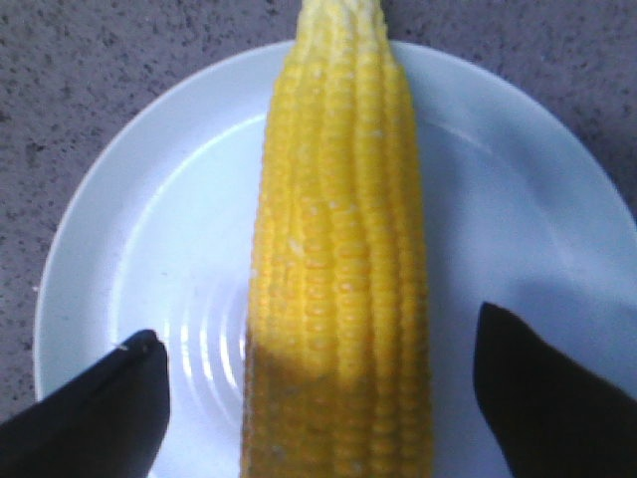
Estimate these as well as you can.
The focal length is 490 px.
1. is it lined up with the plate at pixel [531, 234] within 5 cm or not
Nope
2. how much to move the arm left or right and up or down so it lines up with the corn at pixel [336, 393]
0.2 cm to the right / 0.1 cm down
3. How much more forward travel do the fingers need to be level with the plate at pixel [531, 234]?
4.0 cm
